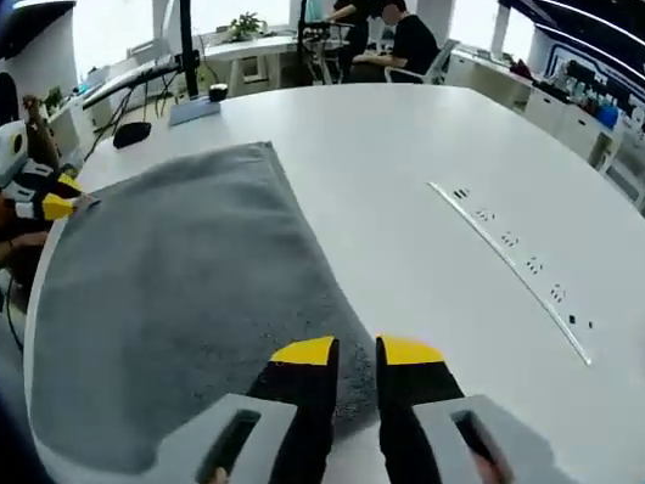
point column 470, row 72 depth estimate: 201.7 cm
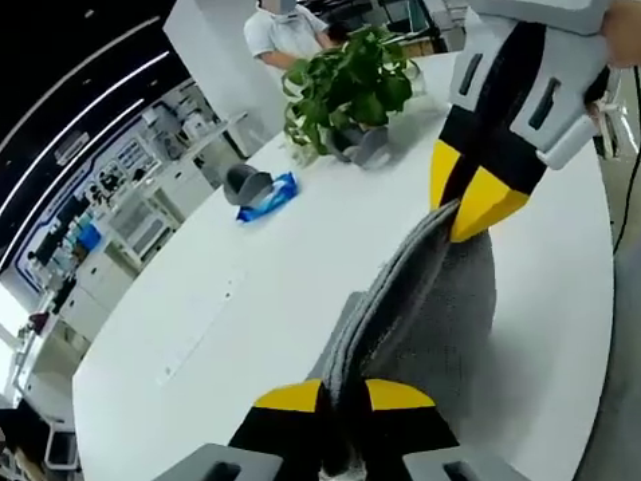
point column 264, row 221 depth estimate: 66.7 cm
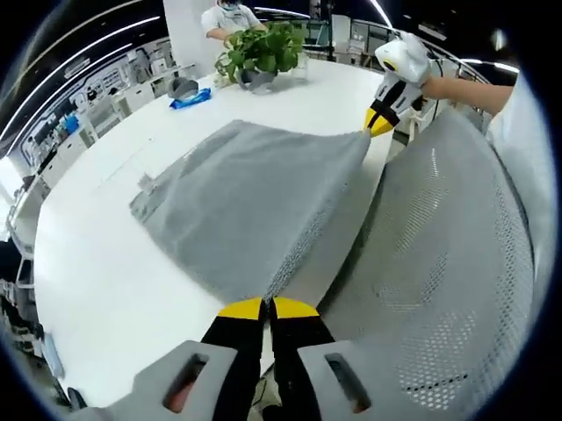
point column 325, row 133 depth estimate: 38.8 cm
